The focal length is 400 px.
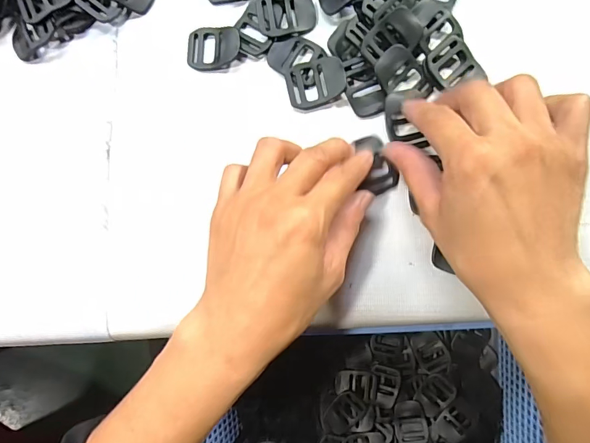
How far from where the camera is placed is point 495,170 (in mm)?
177

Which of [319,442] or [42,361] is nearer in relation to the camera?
[319,442]

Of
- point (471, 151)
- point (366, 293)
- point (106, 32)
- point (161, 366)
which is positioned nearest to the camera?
point (471, 151)

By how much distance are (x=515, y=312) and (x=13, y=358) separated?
4.079 feet

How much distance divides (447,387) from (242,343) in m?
0.245

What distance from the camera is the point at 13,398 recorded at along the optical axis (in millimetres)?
1049

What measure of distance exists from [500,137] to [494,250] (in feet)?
0.171

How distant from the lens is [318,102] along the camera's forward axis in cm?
26.8

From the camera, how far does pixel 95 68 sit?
0.293 metres

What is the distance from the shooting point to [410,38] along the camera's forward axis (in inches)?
10.04

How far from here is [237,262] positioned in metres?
0.198

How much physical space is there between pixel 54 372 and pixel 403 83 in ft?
3.907

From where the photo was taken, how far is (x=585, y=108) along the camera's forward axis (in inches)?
7.62

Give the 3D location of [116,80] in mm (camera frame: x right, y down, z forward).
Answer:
(-125, -99, 291)

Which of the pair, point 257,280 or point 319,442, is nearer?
point 257,280

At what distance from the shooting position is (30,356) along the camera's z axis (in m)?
1.045

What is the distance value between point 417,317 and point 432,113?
0.123 metres

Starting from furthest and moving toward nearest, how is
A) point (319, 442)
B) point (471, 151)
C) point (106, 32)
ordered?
1. point (319, 442)
2. point (106, 32)
3. point (471, 151)

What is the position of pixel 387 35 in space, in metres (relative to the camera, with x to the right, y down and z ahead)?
(0.059, -0.117, 0.257)

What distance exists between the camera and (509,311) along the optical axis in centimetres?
18.7

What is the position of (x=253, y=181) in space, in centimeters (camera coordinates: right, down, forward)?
(-2.2, -2.1, 21.3)

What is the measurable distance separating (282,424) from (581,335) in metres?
0.271

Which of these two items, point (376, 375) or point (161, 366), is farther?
point (376, 375)
